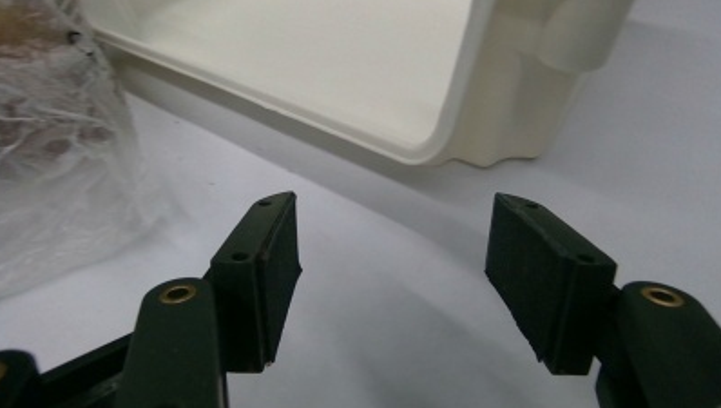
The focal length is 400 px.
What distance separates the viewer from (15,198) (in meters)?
0.156

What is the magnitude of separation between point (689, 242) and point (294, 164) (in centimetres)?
14.8

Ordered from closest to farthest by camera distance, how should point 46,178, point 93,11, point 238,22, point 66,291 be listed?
point 66,291 < point 46,178 < point 93,11 < point 238,22

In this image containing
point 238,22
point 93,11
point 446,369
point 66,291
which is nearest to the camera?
point 446,369

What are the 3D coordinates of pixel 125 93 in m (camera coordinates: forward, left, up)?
(0.216, 0.129, 0.061)

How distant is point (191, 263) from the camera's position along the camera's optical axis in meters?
0.142

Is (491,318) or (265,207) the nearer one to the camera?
(265,207)

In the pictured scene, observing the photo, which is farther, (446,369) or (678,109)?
(678,109)

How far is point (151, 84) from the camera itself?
220mm

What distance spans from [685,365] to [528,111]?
0.325 feet

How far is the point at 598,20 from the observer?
95mm

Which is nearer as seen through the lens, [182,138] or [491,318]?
[491,318]

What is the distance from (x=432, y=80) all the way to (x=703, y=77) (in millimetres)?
128

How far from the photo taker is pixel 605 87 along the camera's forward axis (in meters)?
0.188

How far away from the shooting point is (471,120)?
0.138m

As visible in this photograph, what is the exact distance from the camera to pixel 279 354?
0.387ft

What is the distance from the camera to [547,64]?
108mm

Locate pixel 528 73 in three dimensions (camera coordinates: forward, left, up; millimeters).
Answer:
(119, -51, 39)

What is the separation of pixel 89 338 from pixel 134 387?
0.328 feet

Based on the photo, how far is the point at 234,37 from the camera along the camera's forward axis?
24.8 centimetres

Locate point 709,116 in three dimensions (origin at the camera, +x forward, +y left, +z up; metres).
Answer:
(0.170, -0.151, 0.038)

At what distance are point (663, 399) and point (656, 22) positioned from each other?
0.819ft

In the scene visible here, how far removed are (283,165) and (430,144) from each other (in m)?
0.070
